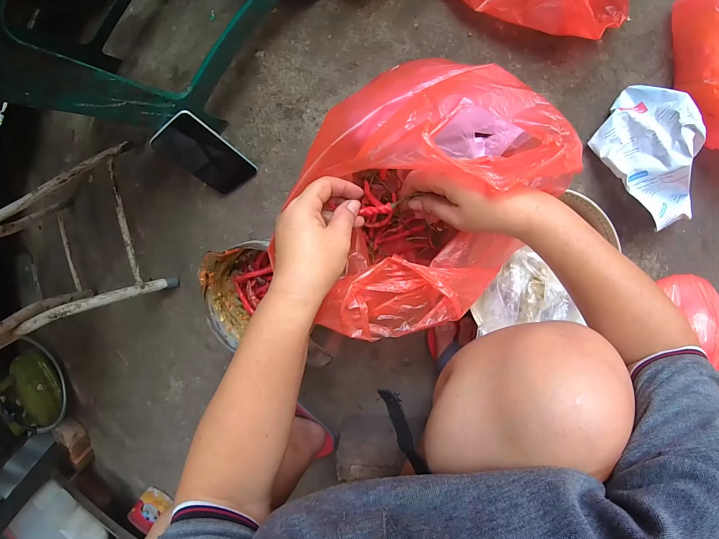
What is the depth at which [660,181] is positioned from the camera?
0.33 metres

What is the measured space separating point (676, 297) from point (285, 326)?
551mm

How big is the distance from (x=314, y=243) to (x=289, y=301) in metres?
0.05

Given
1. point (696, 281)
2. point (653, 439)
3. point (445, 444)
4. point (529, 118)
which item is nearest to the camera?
point (653, 439)

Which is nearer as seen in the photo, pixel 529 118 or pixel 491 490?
pixel 491 490

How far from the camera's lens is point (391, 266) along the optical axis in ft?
1.02

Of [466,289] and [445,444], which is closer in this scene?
[445,444]

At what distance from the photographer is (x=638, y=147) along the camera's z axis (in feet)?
1.13

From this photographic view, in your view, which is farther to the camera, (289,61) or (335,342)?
(289,61)

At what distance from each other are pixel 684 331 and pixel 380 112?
333 mm

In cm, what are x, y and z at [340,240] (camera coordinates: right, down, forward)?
(-1.5, -2.4, 28.1)

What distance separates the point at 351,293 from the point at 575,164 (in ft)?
0.77

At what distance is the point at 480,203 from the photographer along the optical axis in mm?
268

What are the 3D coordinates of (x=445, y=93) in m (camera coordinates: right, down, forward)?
(0.073, -0.157, 0.267)

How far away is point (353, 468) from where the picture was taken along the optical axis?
1.598ft

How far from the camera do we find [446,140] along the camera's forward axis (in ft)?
1.00

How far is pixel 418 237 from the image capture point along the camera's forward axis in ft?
1.60

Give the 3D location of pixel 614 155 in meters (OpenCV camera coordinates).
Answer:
(0.353, -0.171, 0.368)

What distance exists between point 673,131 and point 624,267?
301 millimetres

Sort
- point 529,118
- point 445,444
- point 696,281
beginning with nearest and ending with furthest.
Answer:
point 445,444 → point 529,118 → point 696,281

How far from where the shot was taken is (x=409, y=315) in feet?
1.10

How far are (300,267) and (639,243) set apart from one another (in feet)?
1.74

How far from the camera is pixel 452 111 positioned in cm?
25.4
